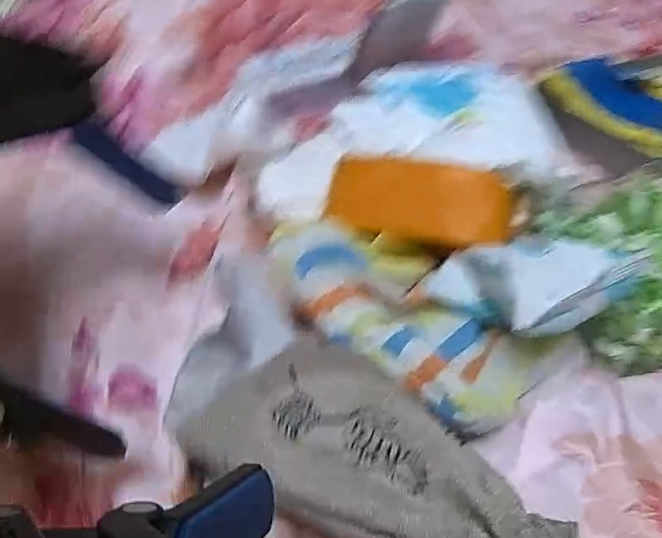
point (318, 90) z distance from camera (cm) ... 46
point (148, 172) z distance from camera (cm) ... 25
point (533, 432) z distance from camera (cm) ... 27
